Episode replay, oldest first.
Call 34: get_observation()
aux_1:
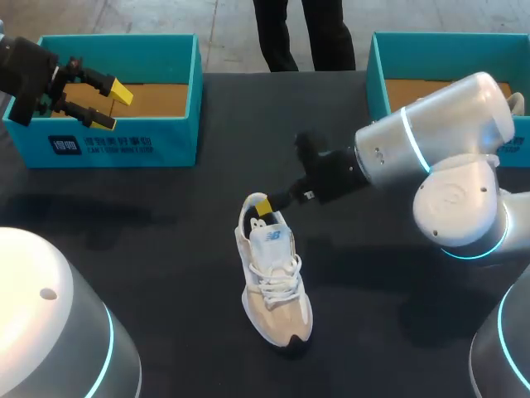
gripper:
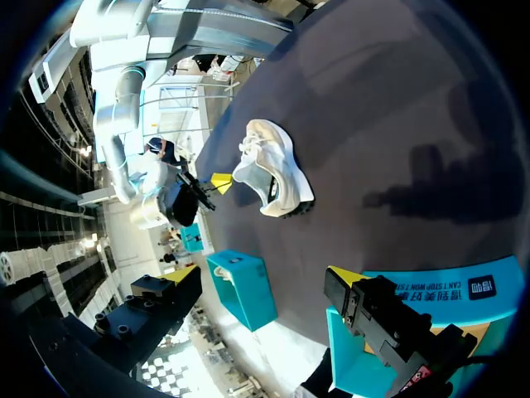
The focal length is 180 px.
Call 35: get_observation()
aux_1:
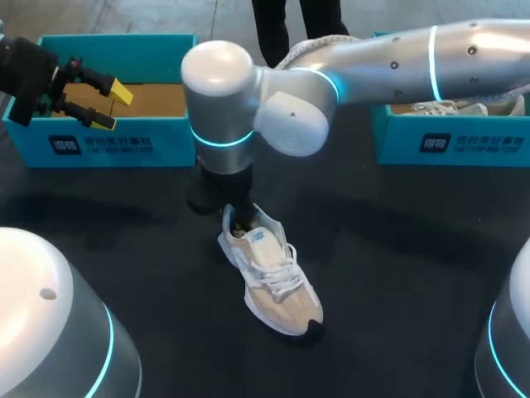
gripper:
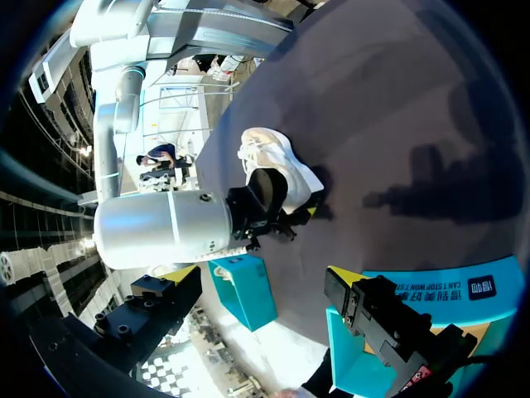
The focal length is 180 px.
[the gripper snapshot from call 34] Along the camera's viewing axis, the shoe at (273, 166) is 37.4 cm out.
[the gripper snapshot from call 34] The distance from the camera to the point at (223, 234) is 96.4 cm.
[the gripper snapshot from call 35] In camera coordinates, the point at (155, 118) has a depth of 303.1 cm.
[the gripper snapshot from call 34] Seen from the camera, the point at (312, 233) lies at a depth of 42.4 cm.
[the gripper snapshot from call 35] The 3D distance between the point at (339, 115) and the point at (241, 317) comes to 84.5 cm.
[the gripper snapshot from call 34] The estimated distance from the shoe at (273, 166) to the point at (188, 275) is 31.9 cm.
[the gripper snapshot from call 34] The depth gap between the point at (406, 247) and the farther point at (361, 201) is 7.3 cm.
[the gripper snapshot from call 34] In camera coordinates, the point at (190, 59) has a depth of 195.7 cm.
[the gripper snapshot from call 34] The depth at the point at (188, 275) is 8.6 cm.
